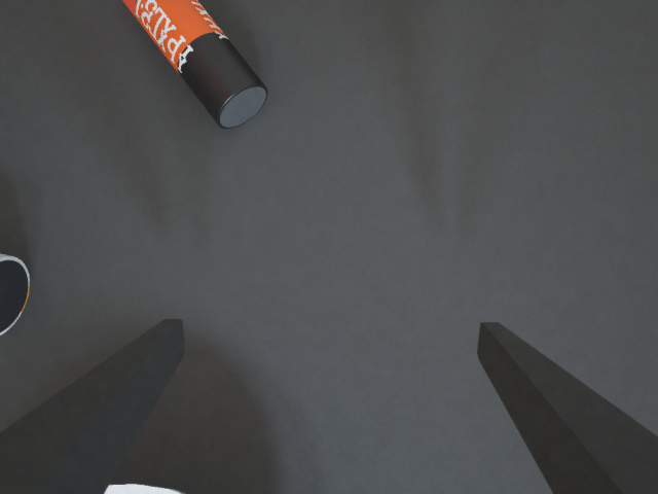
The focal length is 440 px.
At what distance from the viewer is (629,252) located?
0.517 ft

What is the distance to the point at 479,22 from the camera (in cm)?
17.1

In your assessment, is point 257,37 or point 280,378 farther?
point 257,37

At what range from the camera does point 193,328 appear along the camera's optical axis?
0.148 meters

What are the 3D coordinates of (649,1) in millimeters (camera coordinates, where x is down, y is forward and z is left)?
(-97, 175, -127)

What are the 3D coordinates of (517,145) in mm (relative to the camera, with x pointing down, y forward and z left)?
(-37, 163, -70)

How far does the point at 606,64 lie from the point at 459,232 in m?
0.090

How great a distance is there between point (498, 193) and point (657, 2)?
0.105 meters

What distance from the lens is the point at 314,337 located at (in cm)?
14.9

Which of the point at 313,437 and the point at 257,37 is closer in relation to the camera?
the point at 313,437

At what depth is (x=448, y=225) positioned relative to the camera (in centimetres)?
15.7

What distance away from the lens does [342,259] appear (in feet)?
0.504

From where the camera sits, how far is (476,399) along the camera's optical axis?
14.7cm

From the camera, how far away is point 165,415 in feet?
0.470

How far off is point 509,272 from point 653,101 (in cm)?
8.9

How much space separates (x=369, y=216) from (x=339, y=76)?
55 millimetres

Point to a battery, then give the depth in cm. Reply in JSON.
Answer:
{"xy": [203, 58], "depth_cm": 14.2}
